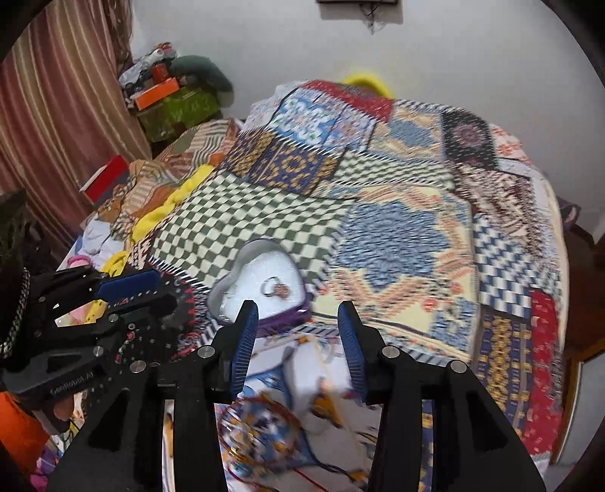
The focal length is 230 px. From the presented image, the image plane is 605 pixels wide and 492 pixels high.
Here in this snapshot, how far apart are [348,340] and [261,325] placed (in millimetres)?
112

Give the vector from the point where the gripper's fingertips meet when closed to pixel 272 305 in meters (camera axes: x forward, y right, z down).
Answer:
(0.078, -0.021, 0.014)

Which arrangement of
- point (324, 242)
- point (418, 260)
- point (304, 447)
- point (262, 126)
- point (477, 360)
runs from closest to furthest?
point (304, 447) → point (477, 360) → point (418, 260) → point (324, 242) → point (262, 126)

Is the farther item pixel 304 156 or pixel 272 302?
pixel 304 156

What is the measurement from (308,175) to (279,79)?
1.174 m

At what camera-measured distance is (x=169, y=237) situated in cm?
31.5

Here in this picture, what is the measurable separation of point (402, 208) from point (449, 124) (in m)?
0.423

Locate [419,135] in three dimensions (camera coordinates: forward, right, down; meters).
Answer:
(0.464, 0.307, -0.281)

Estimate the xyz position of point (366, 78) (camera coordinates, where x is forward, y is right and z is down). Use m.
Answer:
(0.931, 0.372, -0.886)

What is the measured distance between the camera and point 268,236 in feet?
0.948

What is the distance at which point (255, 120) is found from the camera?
0.481 meters

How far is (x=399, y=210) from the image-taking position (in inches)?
10.84

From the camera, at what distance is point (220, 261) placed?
284 millimetres

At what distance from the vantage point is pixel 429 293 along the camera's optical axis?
182 mm

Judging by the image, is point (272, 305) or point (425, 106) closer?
point (272, 305)

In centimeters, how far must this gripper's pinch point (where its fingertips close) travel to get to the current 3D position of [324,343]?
6.6

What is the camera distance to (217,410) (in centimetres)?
14.5

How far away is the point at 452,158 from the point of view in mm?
405

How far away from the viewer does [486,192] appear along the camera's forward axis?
32.2 centimetres

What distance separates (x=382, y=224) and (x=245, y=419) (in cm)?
24.5

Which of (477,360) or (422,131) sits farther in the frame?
(422,131)

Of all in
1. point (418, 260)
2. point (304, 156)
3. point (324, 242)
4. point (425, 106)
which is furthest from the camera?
point (425, 106)

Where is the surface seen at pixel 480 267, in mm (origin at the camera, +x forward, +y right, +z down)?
(207, 216, 20)

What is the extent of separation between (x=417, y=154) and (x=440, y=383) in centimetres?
46.1

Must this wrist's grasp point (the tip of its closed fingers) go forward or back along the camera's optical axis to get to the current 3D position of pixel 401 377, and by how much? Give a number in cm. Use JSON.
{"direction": "back", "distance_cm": 6.7}

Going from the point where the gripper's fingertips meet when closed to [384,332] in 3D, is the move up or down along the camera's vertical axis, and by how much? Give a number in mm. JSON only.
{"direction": "down", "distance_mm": 30}
